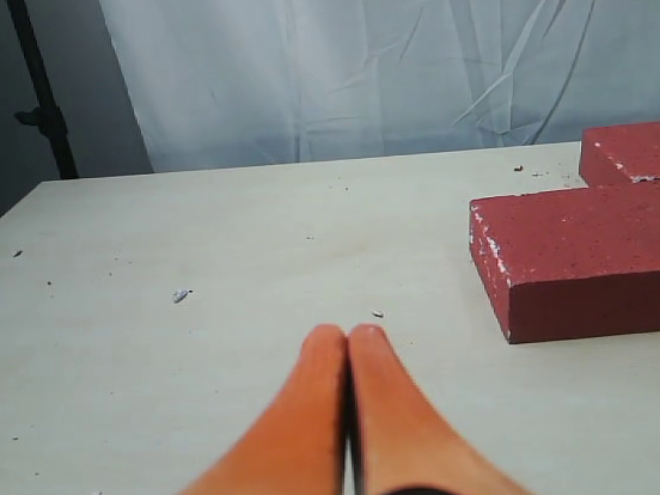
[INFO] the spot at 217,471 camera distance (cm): 7.1
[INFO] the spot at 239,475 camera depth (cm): 7.0
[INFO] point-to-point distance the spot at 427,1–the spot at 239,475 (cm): 68.2
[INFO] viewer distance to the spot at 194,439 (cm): 36.6
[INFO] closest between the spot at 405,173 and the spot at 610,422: spot at 610,422
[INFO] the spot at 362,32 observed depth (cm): 68.8
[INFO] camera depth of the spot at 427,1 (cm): 66.5
